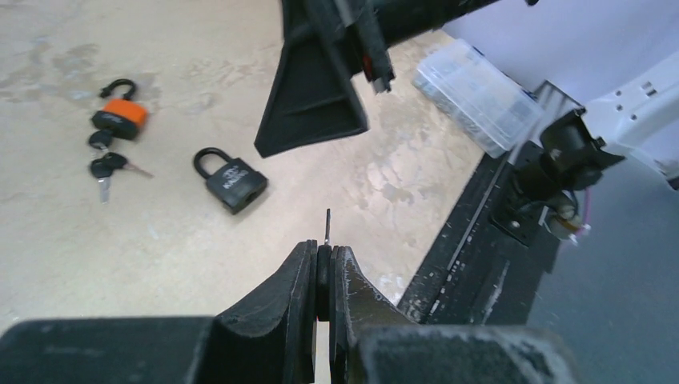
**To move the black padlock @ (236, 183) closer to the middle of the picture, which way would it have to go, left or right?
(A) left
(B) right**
(B) right

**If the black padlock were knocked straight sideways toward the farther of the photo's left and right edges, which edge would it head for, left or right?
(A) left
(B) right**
(B) right

